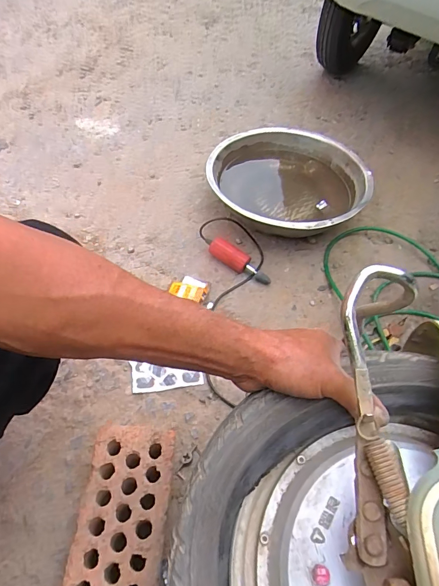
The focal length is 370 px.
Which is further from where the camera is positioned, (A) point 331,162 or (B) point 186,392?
(A) point 331,162

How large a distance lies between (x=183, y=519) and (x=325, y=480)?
4.65 inches

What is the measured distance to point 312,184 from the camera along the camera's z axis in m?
0.999

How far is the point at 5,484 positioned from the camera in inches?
21.78

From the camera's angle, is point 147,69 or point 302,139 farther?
point 147,69

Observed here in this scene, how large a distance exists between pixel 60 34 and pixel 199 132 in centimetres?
84.5

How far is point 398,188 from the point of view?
42.96 inches

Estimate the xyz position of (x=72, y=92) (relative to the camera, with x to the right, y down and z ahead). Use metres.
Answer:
(-0.486, -0.662, 1.236)

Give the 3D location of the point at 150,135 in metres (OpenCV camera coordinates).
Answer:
(-0.210, -0.481, 1.143)

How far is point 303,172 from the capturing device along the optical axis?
1.039 m

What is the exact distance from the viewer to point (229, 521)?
30.0 centimetres

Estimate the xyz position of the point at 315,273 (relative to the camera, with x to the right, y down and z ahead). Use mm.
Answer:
(220, -44, 856)

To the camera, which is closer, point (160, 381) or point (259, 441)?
point (259, 441)

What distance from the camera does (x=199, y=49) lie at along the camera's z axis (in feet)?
5.075

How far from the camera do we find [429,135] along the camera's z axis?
1.323 metres

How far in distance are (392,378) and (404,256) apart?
67.6 cm

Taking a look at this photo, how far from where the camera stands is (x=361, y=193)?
2.965 ft

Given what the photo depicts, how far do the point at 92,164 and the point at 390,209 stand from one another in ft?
2.713

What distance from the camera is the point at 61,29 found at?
1.512m

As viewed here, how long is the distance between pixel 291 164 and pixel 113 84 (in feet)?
2.414

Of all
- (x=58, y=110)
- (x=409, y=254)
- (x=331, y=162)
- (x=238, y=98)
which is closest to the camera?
(x=409, y=254)

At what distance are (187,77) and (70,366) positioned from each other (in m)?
1.175

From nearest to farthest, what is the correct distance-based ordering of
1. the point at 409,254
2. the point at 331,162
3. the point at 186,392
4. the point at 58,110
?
the point at 186,392 < the point at 409,254 < the point at 331,162 < the point at 58,110
